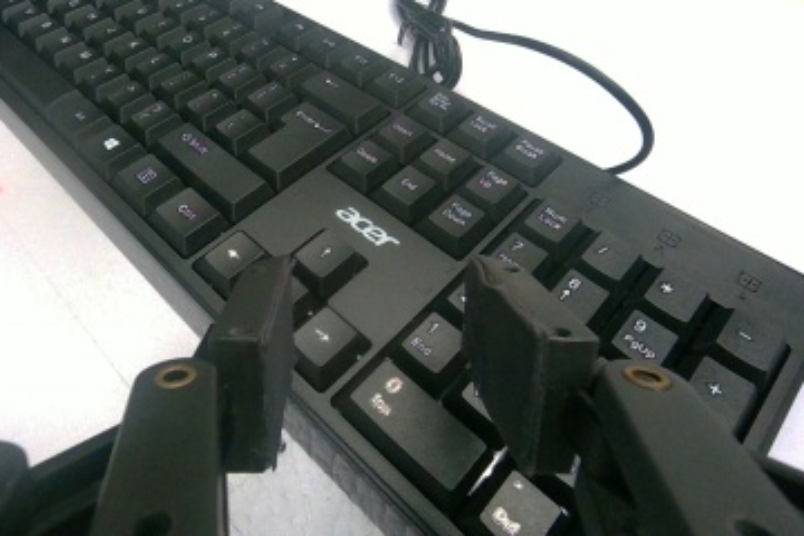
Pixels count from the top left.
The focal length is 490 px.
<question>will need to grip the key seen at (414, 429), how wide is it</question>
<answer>~1.7cm</answer>
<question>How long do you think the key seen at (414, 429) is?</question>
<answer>~3.3cm</answer>
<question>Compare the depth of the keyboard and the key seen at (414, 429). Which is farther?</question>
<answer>the keyboard</answer>
